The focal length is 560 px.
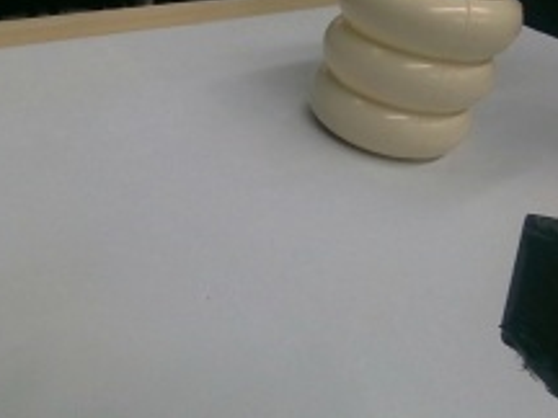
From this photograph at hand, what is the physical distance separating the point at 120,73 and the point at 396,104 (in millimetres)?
179

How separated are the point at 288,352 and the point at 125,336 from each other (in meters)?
0.063

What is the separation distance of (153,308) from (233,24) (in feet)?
1.093

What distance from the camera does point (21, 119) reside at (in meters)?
0.296

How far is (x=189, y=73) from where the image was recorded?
1.287 feet

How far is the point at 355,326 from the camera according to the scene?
0.243m

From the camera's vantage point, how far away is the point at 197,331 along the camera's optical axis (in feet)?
0.713

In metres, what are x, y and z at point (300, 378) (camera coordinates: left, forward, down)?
(-0.007, 0.214, 0.063)

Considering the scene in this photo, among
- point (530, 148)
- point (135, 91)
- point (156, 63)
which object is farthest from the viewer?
point (530, 148)

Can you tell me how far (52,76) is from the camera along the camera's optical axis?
344 millimetres

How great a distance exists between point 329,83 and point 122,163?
5.59 inches

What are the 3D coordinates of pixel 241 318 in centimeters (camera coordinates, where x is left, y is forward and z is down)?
(1.6, 22.8, 4.4)

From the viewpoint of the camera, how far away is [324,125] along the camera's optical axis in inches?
14.86

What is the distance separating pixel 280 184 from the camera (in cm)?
31.2

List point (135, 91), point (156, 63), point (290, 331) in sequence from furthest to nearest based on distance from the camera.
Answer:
point (156, 63)
point (135, 91)
point (290, 331)

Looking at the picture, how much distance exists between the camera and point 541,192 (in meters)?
0.379

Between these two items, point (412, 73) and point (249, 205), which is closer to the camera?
point (249, 205)

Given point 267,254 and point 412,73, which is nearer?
point 267,254

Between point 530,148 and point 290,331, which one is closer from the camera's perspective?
point 290,331

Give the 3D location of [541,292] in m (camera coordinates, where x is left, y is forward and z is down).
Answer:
(-0.037, 0.088, 0.012)

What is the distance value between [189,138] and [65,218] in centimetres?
10.2

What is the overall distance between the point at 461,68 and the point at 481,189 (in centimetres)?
7.7

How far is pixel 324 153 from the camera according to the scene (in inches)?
13.71
